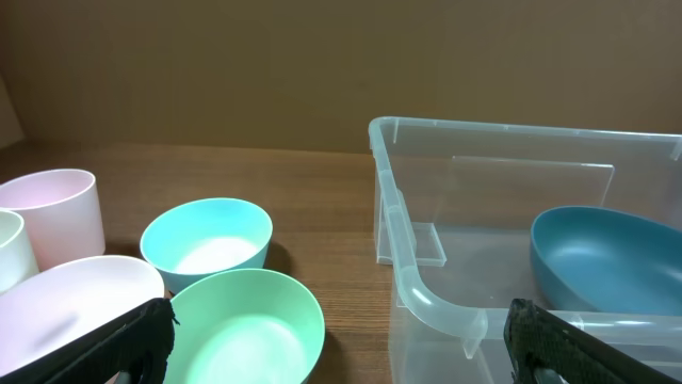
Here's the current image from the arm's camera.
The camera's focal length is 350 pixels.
Query: If the goal is to get the small pale pink bowl near (81, 293) nearer the photo's vertical midline, should I tap its left or right side?
Result: left
Query: Suppose the picture is shown in a mirror. Does the container near (472, 176) then appear on the right?
Result: no
Query: Someone directly behind the camera, looking where it looks, wants to face the pink cup near (75, 228). Should they turn left or right?
Result: left
